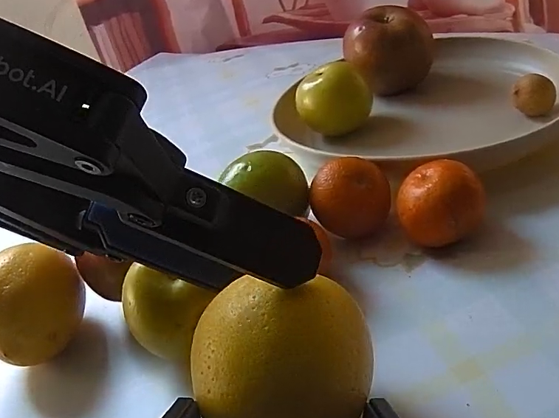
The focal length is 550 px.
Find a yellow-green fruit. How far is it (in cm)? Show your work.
Position in the image: (280, 362)
Opposite edges: (191, 379), (371, 379)
Span in pixels = 371 - 191 = 180 px
Actual span ≈ 4.6 cm
Depth = focal length × actual span / span in pixels = 550 × 4.6 / 180 = 14.1 cm
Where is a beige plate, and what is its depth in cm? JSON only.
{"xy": [461, 113], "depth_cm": 32.1}
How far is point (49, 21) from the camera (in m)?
0.97
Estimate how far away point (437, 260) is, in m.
0.23
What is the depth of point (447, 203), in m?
0.22
